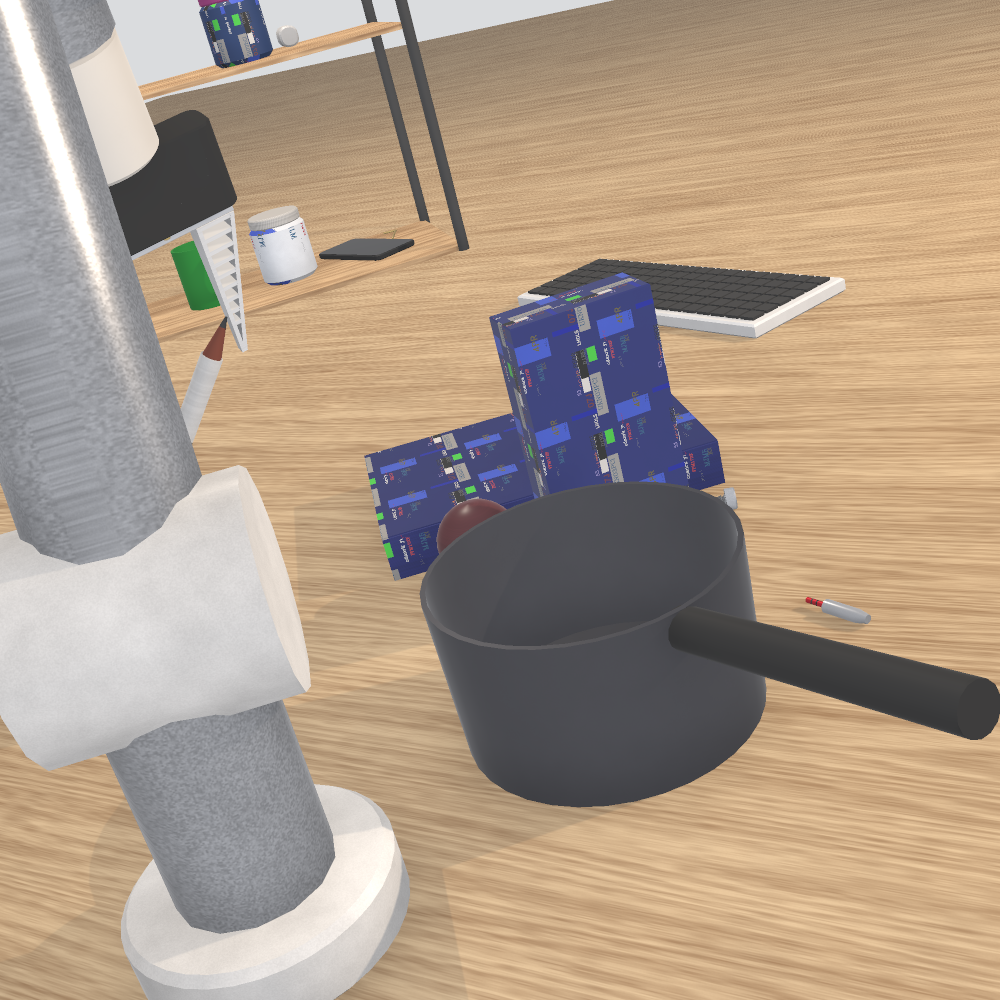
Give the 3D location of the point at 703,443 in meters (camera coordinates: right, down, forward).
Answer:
(0.144, -0.040, 0.884)

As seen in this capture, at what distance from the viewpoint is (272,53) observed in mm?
1716

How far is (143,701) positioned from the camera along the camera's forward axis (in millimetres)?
479

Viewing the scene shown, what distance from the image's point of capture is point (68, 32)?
0.651 meters

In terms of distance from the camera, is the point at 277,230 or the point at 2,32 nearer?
the point at 2,32

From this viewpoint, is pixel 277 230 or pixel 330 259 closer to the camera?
pixel 277 230

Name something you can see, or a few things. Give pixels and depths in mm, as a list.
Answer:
- box (590, 387): 739 mm
- marker (203, 381): 849 mm

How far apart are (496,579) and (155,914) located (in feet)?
0.857

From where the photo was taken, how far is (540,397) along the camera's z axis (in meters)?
0.731

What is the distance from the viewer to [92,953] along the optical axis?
1.977 ft

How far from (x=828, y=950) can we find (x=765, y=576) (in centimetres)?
30.2

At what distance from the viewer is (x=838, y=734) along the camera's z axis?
617 millimetres

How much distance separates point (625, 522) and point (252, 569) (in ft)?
0.984

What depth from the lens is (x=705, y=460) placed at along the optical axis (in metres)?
0.888

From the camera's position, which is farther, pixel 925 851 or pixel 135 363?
pixel 925 851

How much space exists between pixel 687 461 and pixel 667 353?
306 millimetres

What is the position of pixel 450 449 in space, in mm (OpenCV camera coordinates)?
(-39, -40, 989)

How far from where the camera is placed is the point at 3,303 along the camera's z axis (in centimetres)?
45.9
